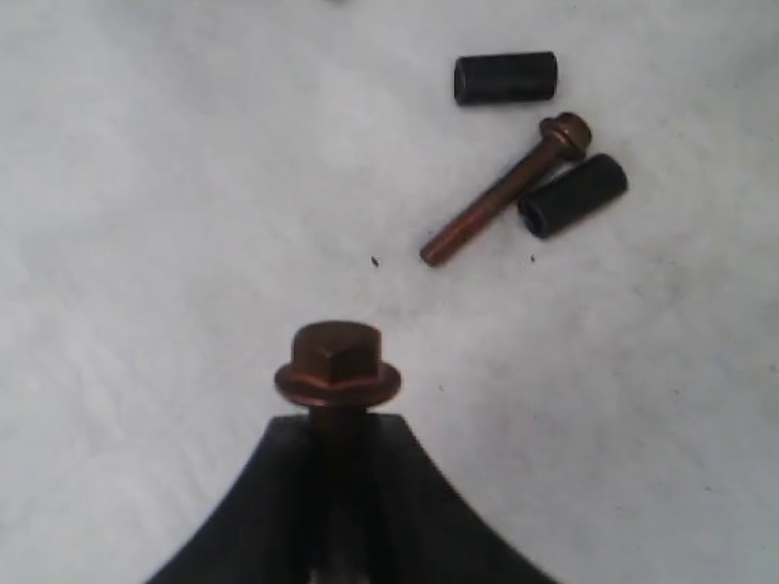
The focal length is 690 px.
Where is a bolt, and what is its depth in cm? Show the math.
Position in the image: (564, 142)
Endpoints: (433, 238), (584, 122)
Apparent span = √((584 - 433)² + (238 - 122)²) = 190 px
Real span ≈ 7.3 cm
Distance = focal length · real span / apparent span = 690 · 7.3 / 190 = 26.5 cm
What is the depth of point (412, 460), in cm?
9.6
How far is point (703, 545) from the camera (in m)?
0.254
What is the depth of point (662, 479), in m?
0.258
